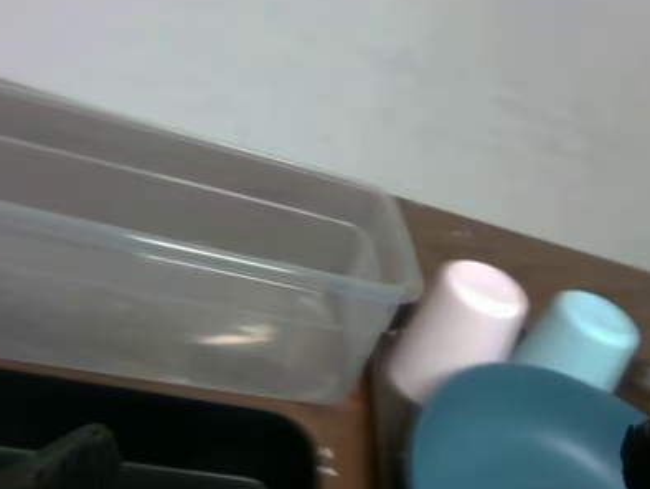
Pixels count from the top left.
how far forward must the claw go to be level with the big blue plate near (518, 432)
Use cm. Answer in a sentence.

The big blue plate lies ahead of the gripper tips, along the gripper axis, by 19.0 centimeters.

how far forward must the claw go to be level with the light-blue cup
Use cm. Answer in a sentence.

The light-blue cup lies ahead of the gripper tips, along the gripper axis, by 21.7 centimeters.

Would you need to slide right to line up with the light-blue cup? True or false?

True.

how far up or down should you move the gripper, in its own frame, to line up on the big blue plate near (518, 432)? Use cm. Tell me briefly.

You'd move 17.8 centimeters down.

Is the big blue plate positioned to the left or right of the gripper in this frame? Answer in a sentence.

Relative to my fingers, the big blue plate is on my right.

